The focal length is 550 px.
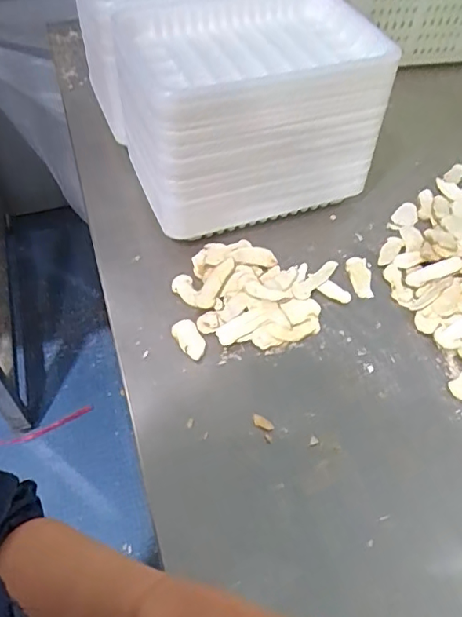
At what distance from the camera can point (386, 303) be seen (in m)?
0.535

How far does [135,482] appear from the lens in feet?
3.874

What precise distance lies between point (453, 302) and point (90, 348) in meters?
1.020

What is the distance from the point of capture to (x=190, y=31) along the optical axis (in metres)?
0.535

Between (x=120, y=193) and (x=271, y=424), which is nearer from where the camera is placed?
(x=271, y=424)

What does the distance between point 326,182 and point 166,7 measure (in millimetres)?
231

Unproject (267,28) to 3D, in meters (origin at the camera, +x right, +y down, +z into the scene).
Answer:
(0.037, -0.287, 0.556)

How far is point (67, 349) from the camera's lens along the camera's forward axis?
1380 mm

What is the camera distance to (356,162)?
0.565 metres

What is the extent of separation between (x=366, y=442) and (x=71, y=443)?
3.037 feet

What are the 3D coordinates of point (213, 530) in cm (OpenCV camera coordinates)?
(-1.3, 16.2, 40.3)

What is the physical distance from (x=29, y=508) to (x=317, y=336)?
0.285 meters

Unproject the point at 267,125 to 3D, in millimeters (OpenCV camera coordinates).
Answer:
(33, -164, 489)

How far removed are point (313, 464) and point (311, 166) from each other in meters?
0.289

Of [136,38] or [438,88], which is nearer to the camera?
[136,38]

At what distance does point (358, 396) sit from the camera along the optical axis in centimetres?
47.1

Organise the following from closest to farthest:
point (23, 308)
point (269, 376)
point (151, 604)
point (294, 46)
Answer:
1. point (151, 604)
2. point (269, 376)
3. point (294, 46)
4. point (23, 308)

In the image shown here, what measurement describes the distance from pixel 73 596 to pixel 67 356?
1.139 meters

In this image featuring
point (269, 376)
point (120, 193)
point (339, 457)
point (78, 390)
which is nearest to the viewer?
point (339, 457)

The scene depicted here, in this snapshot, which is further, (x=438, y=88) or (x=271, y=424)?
(x=438, y=88)

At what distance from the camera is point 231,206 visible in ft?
1.785

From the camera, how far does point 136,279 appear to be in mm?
549

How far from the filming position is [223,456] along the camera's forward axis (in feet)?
1.439
